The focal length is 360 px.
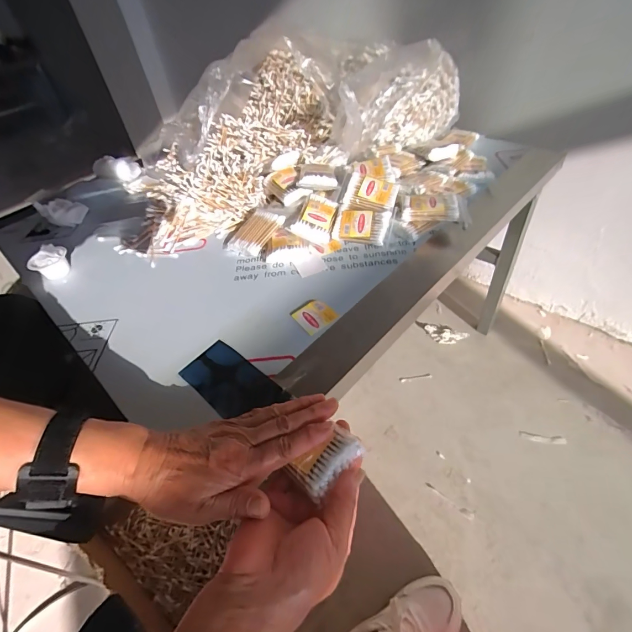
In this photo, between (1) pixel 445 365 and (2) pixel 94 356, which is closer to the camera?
(2) pixel 94 356

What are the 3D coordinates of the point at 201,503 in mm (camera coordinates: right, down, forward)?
(-83, 136, 263)

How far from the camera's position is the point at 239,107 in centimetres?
80.0

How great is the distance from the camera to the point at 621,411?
2.544 ft

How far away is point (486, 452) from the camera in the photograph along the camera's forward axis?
29.44 inches

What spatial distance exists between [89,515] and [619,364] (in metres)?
1.196

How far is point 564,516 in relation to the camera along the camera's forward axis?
0.646 metres

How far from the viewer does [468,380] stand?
864 millimetres

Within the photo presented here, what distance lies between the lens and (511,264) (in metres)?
0.835

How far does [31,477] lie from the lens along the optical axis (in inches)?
9.65

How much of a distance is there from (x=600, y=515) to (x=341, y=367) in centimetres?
62.3

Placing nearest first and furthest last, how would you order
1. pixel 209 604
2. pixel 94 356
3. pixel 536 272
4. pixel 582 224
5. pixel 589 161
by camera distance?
pixel 209 604 < pixel 94 356 < pixel 589 161 < pixel 582 224 < pixel 536 272

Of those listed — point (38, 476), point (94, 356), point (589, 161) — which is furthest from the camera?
point (589, 161)

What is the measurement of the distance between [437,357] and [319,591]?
768 millimetres

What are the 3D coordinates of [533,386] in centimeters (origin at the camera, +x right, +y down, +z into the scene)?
(50.1, 16.3, 83.4)

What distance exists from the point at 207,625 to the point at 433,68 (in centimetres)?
78.9

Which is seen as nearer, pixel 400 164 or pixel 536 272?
pixel 400 164

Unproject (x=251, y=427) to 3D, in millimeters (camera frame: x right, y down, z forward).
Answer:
(-54, 94, 305)

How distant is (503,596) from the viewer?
0.590m

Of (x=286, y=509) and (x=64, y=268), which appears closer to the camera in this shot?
(x=286, y=509)

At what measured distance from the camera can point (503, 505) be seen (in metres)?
0.675

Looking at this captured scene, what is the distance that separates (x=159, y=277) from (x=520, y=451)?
2.498 ft

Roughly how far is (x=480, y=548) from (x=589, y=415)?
1.255 ft
